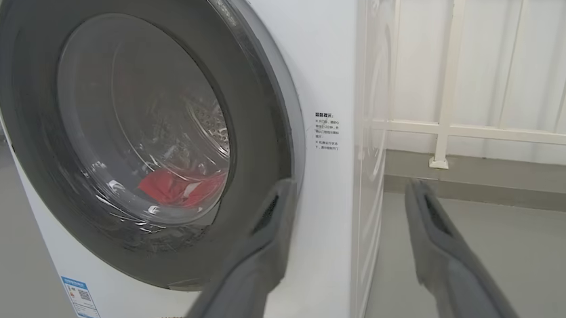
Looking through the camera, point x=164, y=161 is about 615 millimeters away.
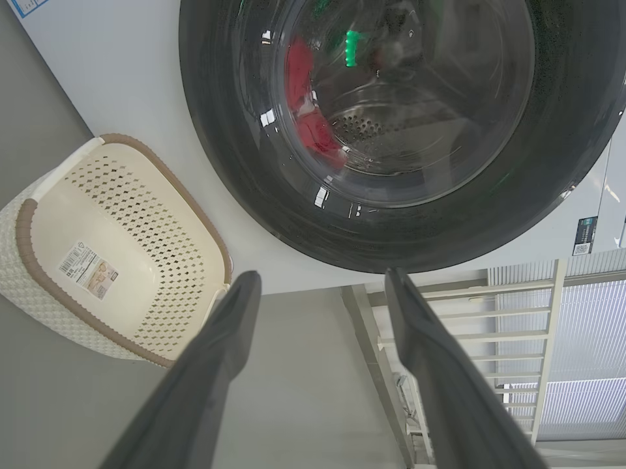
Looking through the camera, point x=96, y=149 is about 370 millimeters away.
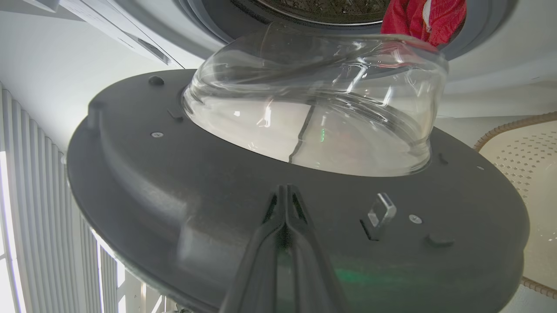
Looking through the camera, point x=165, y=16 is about 252 millimeters away.
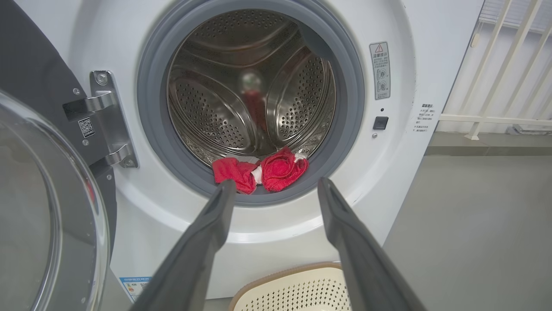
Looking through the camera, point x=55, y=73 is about 193 millimeters away.
